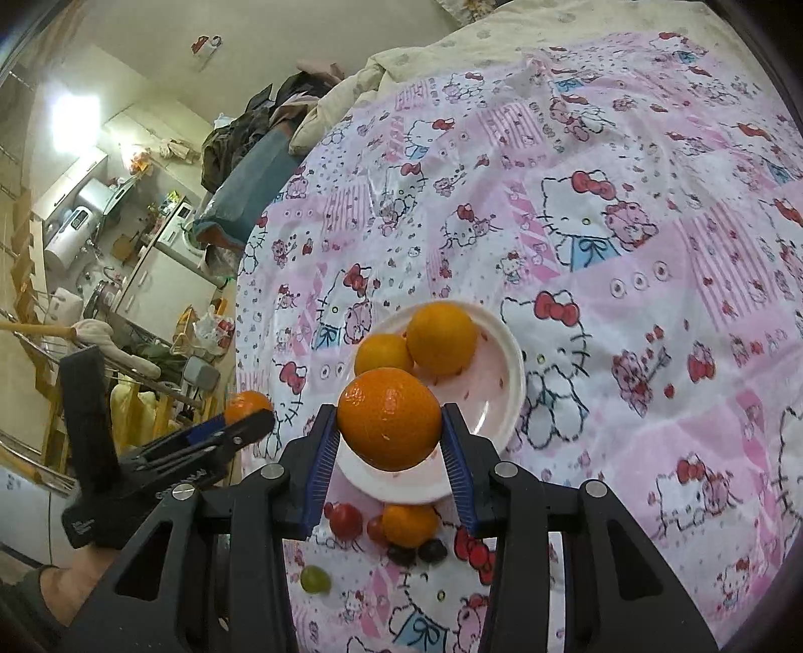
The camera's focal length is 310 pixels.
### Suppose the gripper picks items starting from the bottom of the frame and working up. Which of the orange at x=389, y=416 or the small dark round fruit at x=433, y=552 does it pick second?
the orange

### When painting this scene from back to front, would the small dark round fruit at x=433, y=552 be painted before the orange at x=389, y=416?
yes

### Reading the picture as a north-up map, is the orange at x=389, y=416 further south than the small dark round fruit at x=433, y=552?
no

